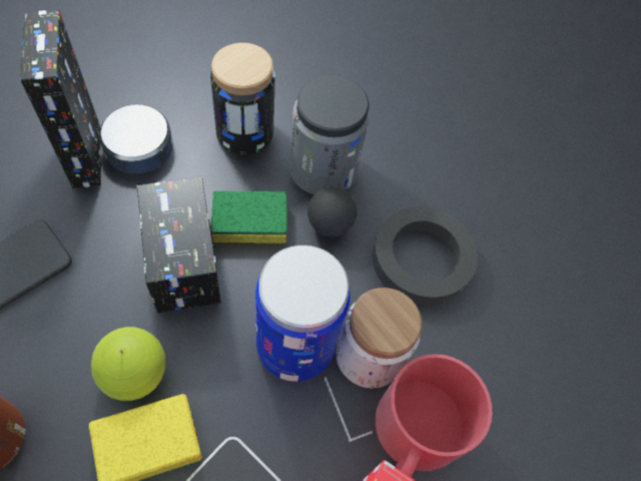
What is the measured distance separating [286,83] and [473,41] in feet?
0.928

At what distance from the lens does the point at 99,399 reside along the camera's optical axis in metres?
0.607

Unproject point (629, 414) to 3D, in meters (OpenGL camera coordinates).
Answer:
(0.317, -0.179, -0.650)

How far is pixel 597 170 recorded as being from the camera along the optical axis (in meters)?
0.800

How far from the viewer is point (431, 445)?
61.2cm

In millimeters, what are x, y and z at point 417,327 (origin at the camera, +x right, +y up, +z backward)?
(87, -78, -561)

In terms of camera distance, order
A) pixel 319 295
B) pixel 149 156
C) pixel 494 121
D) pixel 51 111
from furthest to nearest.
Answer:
1. pixel 494 121
2. pixel 149 156
3. pixel 51 111
4. pixel 319 295

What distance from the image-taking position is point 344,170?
27.68 inches

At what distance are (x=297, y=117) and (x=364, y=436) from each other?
0.337 metres

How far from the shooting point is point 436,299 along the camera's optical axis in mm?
674

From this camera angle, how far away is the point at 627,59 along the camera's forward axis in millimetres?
903

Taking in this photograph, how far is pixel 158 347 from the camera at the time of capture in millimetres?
590

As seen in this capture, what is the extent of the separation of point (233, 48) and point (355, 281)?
0.295 metres

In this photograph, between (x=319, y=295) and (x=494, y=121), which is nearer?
(x=319, y=295)

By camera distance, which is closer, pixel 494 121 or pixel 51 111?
pixel 51 111

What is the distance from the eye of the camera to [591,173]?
79.7 cm

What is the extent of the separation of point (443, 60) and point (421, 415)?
1.642ft

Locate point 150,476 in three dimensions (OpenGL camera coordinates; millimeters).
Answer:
(-160, -223, -572)

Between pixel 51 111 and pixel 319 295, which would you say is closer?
pixel 319 295

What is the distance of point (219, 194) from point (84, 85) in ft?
0.659

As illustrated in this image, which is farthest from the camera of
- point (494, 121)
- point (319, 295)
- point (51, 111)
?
point (494, 121)

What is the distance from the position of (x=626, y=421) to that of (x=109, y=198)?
0.615 m

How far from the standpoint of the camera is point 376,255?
690 millimetres
